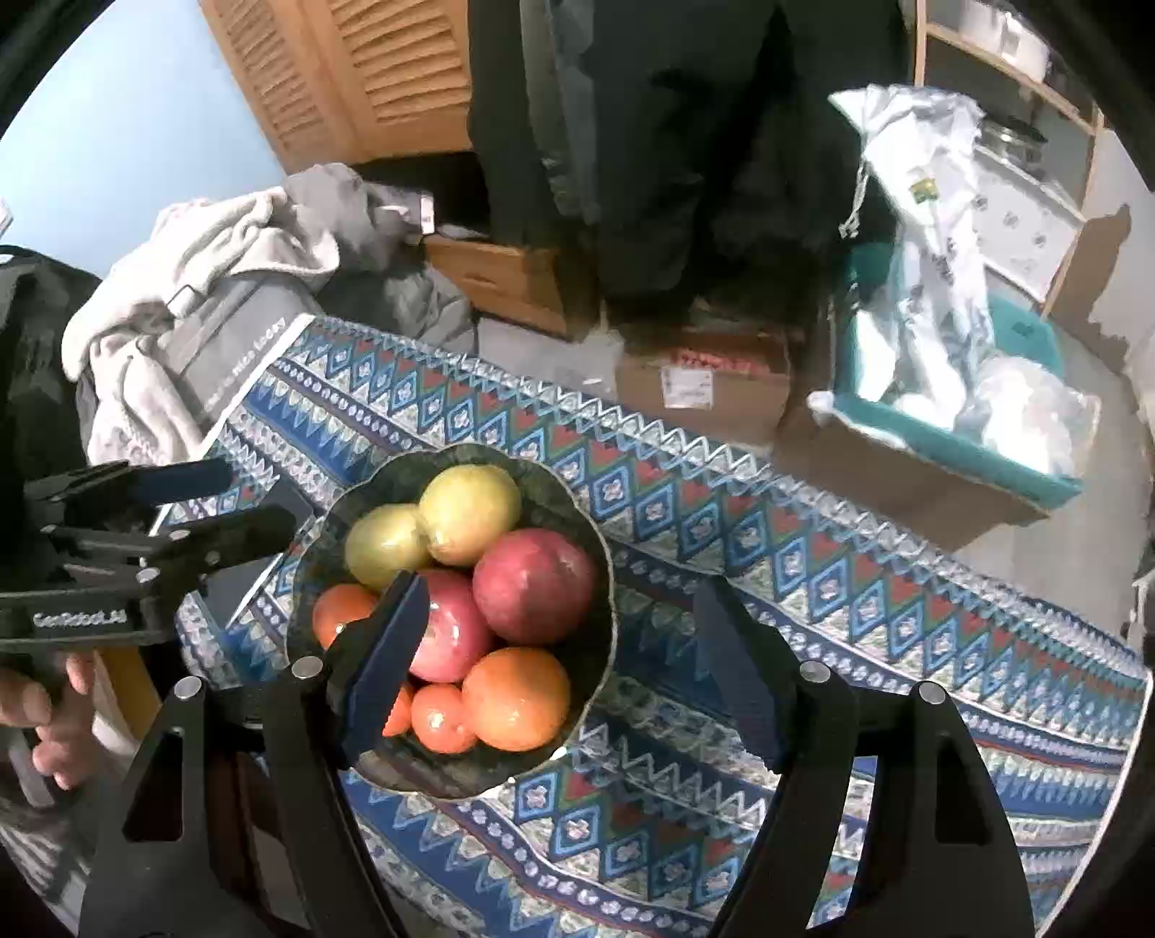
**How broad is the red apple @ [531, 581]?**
0.066 metres

